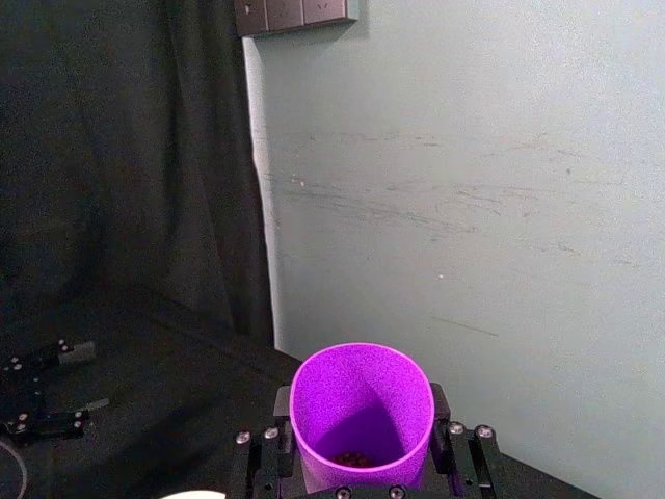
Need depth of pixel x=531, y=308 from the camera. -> ~66.1 cm
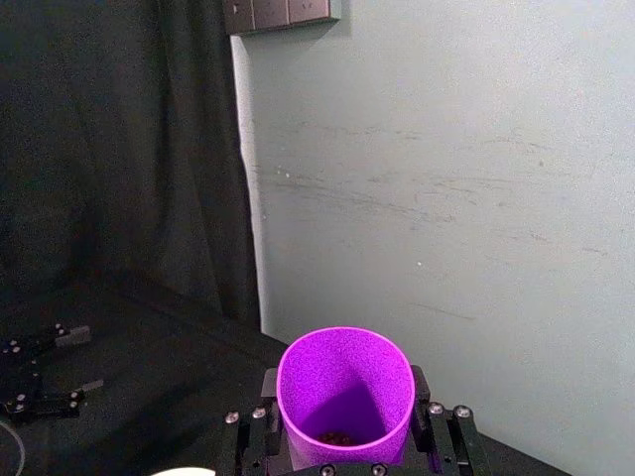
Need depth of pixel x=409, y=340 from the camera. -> ~81.8 cm
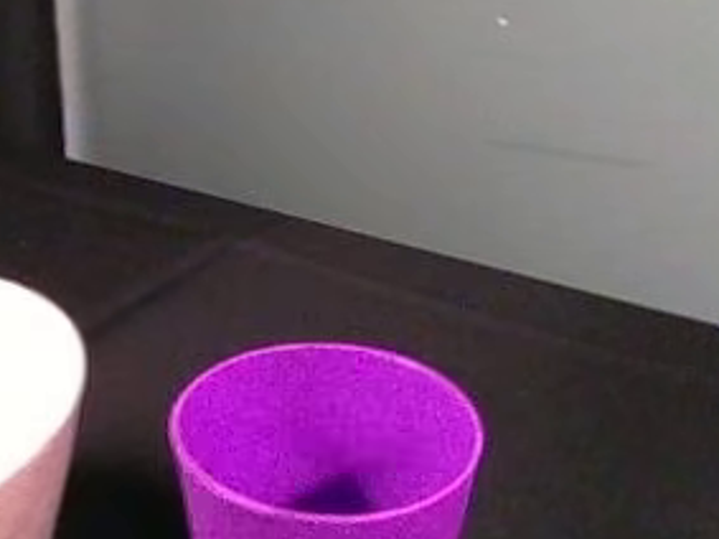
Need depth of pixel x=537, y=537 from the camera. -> ~31.8 cm
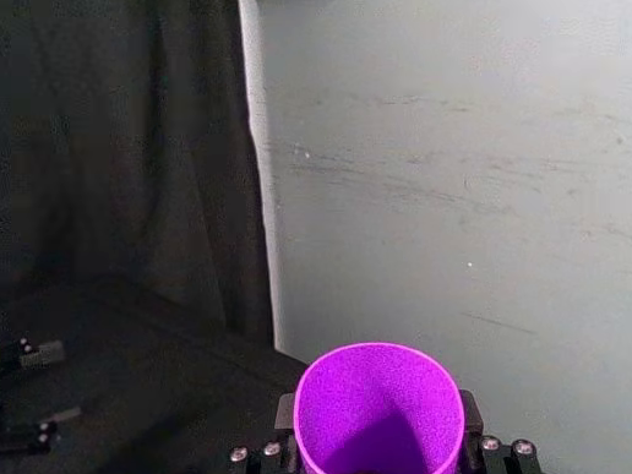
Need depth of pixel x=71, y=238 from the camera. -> ~84.0 cm
